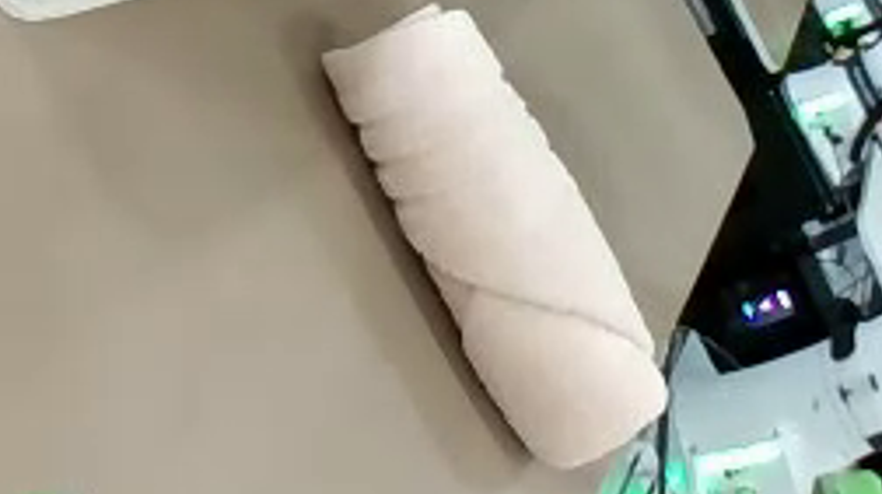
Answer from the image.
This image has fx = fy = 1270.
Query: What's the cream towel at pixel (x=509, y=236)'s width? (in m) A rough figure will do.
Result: roughly 0.07 meters
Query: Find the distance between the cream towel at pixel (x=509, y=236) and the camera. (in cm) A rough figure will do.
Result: Roughly 54 centimeters.
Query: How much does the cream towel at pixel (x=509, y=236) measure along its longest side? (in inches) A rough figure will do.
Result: 8 inches end to end.
